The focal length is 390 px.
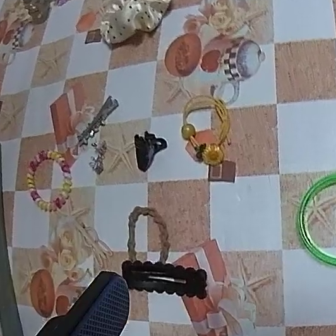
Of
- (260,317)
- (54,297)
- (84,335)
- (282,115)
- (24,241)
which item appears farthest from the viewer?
(24,241)

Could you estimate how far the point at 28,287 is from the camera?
0.424m

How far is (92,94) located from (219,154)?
0.179m

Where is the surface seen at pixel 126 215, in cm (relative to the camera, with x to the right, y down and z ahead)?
(-4.2, 4.6, 38.6)

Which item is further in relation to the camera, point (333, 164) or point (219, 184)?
point (219, 184)

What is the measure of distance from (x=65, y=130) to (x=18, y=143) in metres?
0.082

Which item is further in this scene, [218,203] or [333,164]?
[218,203]

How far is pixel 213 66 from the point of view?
385mm

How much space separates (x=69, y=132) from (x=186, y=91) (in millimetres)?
149

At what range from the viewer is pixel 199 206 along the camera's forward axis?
0.356 metres

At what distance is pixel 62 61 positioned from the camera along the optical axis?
0.481 metres

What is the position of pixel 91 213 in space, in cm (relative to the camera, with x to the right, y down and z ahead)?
(-8.2, 4.7, 40.5)

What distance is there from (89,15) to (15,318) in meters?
0.382

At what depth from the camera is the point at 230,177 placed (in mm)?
350

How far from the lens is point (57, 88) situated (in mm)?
472

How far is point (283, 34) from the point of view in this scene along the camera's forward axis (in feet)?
1.186

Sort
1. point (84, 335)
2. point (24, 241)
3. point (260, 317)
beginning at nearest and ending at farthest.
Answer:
1. point (84, 335)
2. point (260, 317)
3. point (24, 241)

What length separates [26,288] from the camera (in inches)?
16.73

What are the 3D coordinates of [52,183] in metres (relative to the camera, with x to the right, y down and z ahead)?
(-0.135, 0.017, 0.437)

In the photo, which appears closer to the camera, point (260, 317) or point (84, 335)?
point (84, 335)

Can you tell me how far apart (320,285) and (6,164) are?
1.310 ft

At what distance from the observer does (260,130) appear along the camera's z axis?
13.69 inches

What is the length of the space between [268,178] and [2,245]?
0.326m
